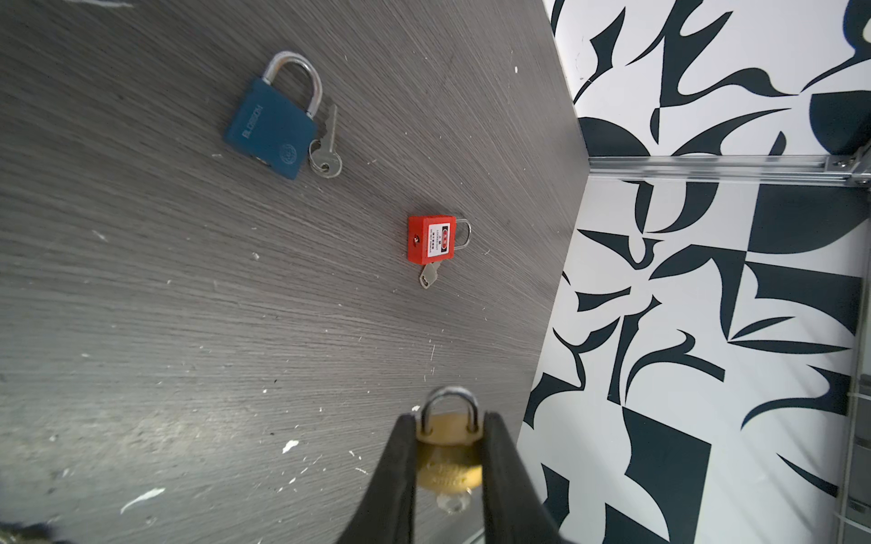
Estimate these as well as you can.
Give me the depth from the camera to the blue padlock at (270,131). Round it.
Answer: Around 16 centimetres.
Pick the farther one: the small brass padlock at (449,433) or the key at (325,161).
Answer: The key.
